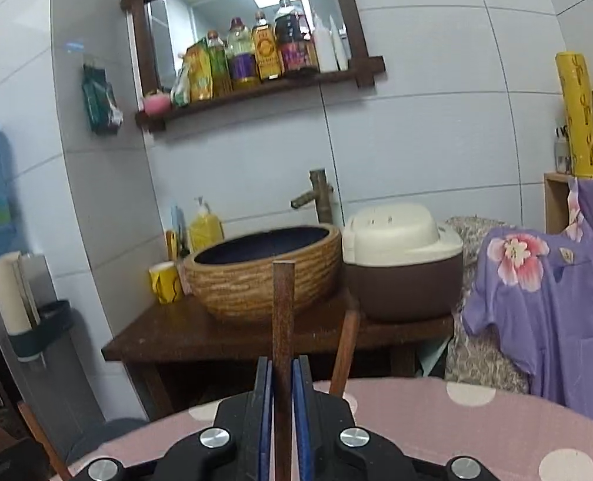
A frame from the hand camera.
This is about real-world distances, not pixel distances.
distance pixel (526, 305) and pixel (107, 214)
99.3 cm
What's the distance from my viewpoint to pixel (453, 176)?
101.2 cm
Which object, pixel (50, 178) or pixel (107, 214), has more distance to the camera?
pixel (107, 214)
